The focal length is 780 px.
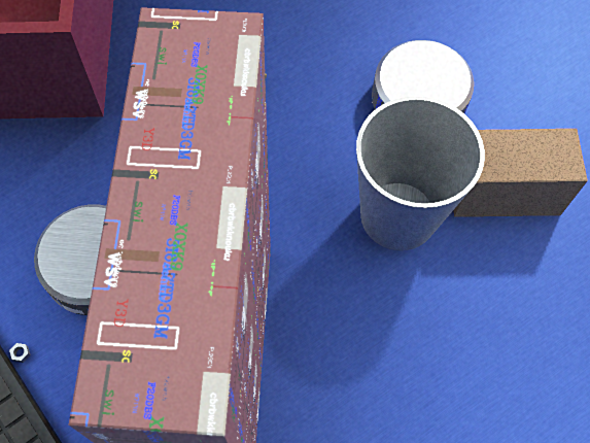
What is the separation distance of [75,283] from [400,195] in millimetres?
274

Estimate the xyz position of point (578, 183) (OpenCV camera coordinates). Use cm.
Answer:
(21.7, -2.9, 60.3)

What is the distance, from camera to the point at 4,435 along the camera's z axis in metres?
0.557

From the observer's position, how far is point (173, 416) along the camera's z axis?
11.36 inches

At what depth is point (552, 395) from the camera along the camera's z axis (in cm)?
59.5

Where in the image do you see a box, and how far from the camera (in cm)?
[183,261], 31.4 cm

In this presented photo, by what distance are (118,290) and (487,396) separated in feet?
1.221

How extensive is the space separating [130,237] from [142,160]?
1.43 inches

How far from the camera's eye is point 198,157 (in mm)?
334

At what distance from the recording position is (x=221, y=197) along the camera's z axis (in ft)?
1.071

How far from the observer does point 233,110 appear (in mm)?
344

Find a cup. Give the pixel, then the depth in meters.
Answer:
(414,168), 0.641 meters

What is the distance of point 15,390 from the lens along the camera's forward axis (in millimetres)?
574

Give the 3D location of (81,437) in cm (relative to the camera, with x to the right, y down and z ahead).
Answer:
(-15.9, 16.1, 57.4)

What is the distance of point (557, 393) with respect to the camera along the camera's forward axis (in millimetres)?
595
